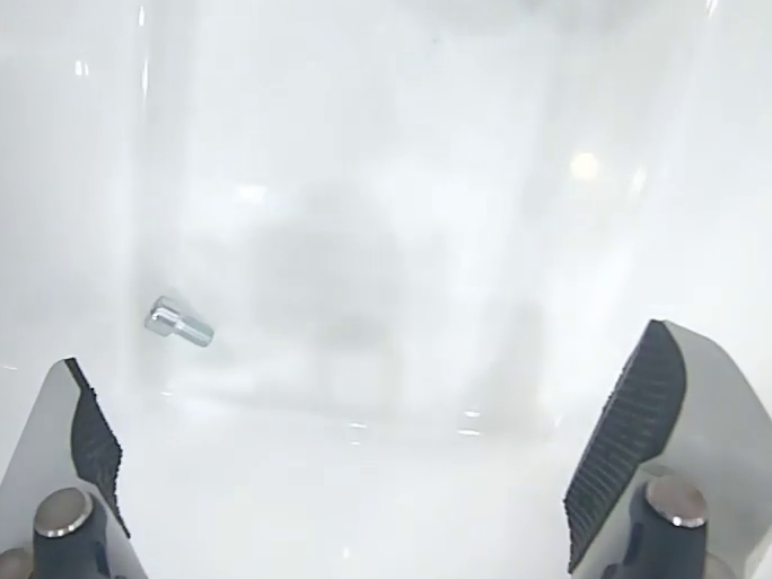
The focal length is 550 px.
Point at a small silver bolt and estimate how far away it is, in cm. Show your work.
Pixel: (178, 322)
Endpoints: (150, 308), (210, 343)
Apparent span = √((210 - 150)² + (343 - 308)²) = 69 px
True span ≈ 2.4 cm
Distance from the camera = focal length · true span / apparent span = 550 · 2.4 / 69 = 19.1 cm
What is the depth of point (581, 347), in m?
0.211
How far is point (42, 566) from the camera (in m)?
0.072
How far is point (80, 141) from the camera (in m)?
0.166
